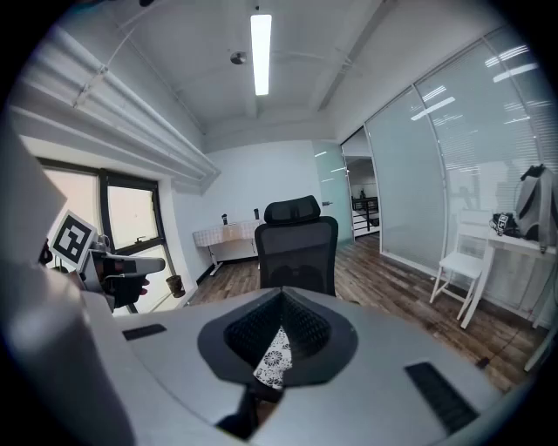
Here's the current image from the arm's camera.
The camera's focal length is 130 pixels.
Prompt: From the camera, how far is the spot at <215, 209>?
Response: About 8.2 feet.

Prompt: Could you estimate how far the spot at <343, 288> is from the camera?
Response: The spot at <343, 288> sits about 4.5 feet away.

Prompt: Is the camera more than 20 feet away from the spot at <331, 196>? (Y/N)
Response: N

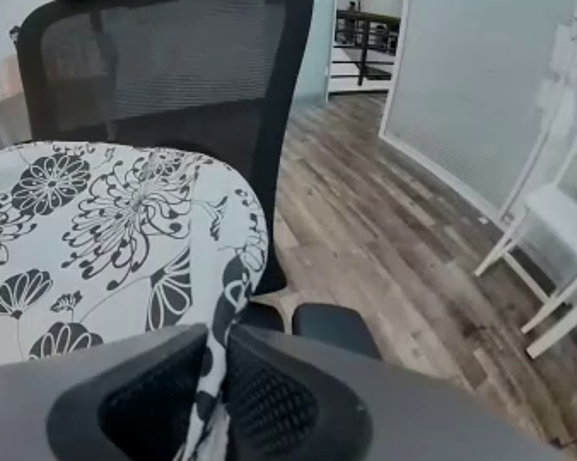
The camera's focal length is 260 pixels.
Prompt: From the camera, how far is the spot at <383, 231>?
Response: About 4.2 feet.

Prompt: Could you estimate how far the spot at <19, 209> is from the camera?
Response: The spot at <19, 209> sits about 0.5 feet away.

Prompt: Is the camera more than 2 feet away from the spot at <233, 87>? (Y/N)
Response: N

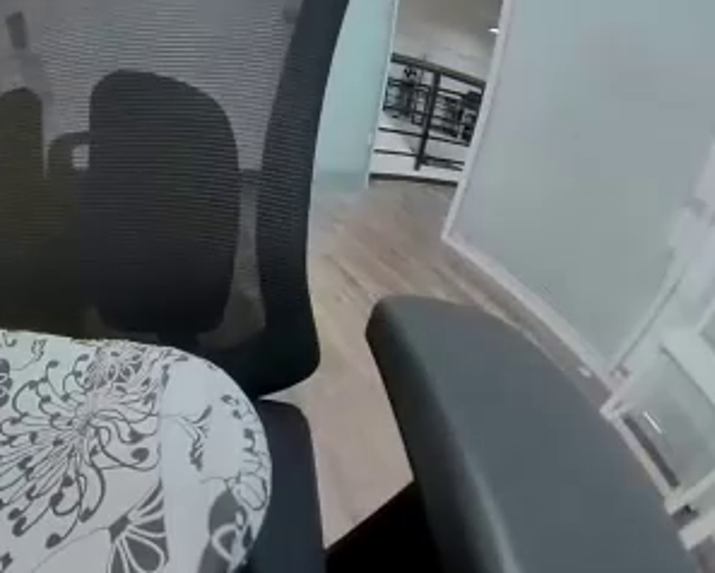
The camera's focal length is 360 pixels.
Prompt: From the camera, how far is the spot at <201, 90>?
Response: About 0.9 feet.

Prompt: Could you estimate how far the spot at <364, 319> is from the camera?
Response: The spot at <364, 319> sits about 4.4 feet away.

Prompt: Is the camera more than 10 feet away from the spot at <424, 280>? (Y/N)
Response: N

